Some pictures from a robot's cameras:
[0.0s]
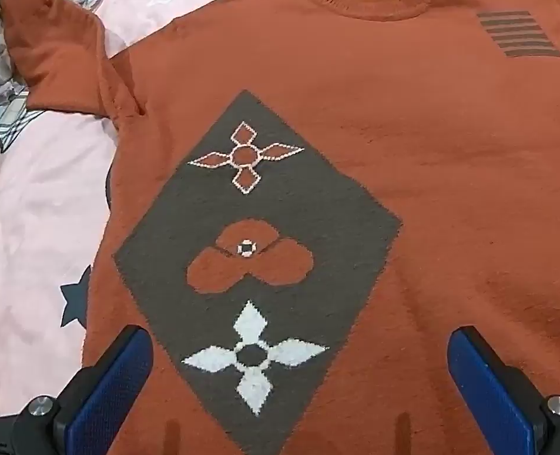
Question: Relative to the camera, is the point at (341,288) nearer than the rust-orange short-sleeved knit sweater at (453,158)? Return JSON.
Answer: {"value": true}

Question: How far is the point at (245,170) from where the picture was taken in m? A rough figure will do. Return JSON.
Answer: {"value_m": 0.24}

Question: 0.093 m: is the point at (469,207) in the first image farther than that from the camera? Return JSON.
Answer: {"value": true}

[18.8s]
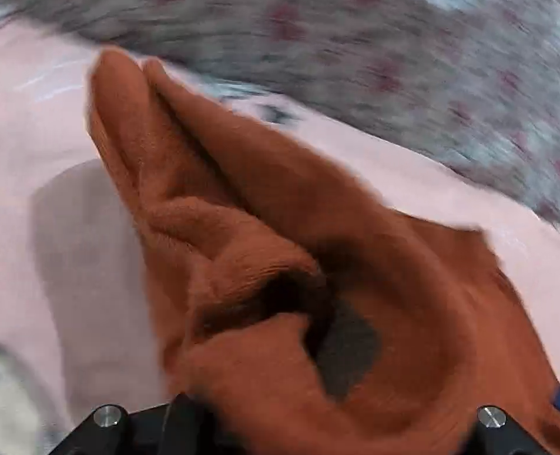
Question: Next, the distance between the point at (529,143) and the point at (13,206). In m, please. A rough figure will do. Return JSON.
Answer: {"value_m": 0.69}

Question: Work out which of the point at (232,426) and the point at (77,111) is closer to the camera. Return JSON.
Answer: {"value": "point at (232,426)"}

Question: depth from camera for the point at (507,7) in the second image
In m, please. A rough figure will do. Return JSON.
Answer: {"value_m": 0.38}

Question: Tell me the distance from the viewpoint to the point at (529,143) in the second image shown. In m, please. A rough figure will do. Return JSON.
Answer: {"value_m": 0.50}

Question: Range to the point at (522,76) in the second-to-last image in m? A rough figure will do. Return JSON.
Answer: {"value_m": 0.25}

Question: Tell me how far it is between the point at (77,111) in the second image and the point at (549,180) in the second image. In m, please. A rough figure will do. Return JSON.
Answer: {"value_m": 0.74}

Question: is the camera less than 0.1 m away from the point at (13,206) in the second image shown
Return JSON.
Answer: {"value": false}

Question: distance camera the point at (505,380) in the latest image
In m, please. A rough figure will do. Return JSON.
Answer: {"value_m": 0.25}

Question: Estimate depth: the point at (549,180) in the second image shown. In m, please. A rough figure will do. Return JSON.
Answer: {"value_m": 0.54}

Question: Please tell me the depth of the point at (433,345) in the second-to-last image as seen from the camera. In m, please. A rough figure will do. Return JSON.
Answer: {"value_m": 0.16}

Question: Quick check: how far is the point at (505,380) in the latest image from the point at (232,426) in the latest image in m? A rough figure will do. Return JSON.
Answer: {"value_m": 0.28}

